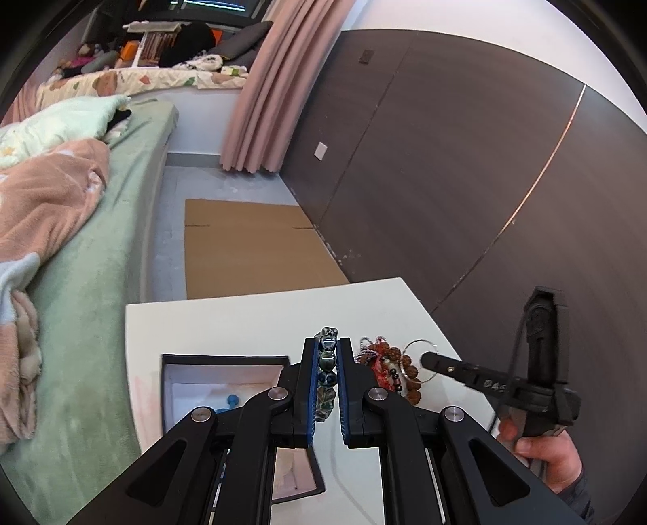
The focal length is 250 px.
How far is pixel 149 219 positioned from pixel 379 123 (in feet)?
3.111

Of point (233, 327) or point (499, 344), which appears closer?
point (233, 327)

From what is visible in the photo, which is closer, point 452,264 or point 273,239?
point 452,264

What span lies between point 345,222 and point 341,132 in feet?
1.607

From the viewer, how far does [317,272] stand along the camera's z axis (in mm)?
1098

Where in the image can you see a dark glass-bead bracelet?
(326, 364)

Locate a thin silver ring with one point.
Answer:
[421, 360]

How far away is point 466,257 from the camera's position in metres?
0.672

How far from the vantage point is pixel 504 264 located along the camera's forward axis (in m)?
0.572

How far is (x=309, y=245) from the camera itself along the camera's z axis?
121.9 centimetres

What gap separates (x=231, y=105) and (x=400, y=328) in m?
1.588

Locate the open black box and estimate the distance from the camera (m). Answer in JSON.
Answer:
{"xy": [227, 361], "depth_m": 0.178}

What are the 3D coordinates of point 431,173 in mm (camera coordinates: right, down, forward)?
(363, -371, 744)

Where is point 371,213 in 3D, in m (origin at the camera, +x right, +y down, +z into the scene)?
(0.191, -0.277, 0.993)

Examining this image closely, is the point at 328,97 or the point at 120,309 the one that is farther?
the point at 328,97

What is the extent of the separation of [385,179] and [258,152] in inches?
35.46

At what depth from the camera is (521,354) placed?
1.701ft

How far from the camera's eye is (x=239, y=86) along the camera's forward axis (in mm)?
1087

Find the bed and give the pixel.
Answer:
[93, 283]

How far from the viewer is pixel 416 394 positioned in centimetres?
27.0

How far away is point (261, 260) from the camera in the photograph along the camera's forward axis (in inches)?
40.06
